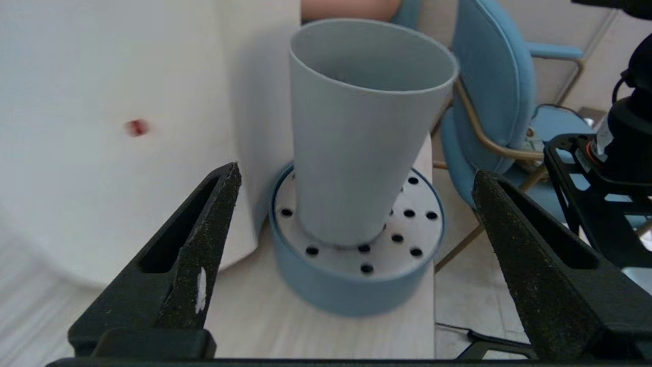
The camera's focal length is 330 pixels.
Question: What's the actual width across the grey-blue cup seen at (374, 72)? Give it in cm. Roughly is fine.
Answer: Looks like 6 cm.

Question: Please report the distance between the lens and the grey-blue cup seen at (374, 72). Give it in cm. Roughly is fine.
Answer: Approximately 19 cm.

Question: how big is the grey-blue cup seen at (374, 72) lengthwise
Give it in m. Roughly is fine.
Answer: Looks like 0.12 m.

